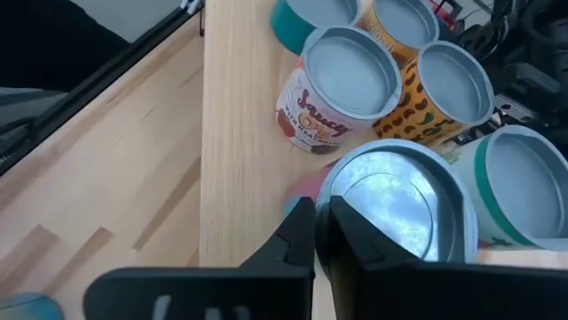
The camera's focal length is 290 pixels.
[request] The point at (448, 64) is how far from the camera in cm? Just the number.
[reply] 19.8
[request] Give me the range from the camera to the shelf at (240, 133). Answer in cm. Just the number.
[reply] 19.2
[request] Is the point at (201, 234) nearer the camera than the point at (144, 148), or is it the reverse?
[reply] point at (201, 234)
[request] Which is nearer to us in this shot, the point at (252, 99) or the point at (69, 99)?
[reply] point at (252, 99)
